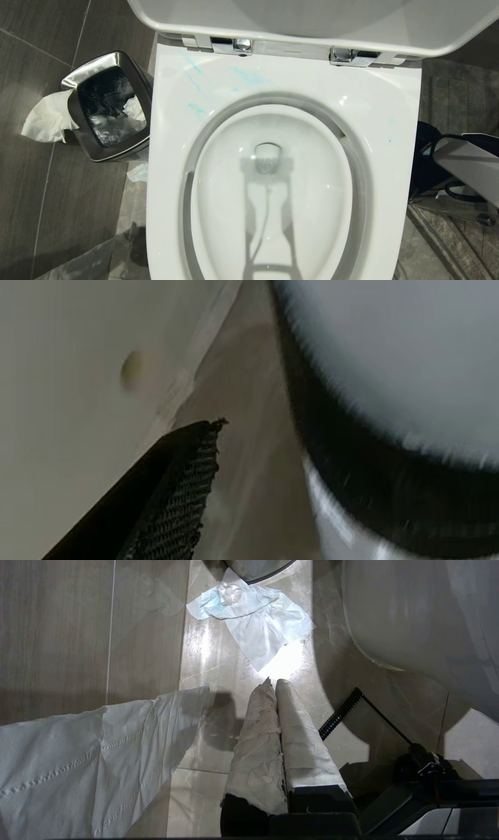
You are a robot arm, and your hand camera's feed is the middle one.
Q1. Tell me how much more distant point (169, 337) is than point (55, 330).
A1. approx. 5.8 cm

Q2. Does the camera see point (247, 293) from a shorter distance than point (13, 318)? Yes or no?
A2. no

Q3. What is the distance between the camera and point (49, 500)?
A3. approx. 24.5 cm

Q4. how far away is point (283, 538) from the camera in this shot
A4. approx. 24.5 cm

Q5. Can you tell how far point (169, 384) is from the camera?
A5. approx. 29.0 cm

Q6. Length of the straight line joining point (169, 337) and point (283, 538)?
A6. approx. 10.1 cm

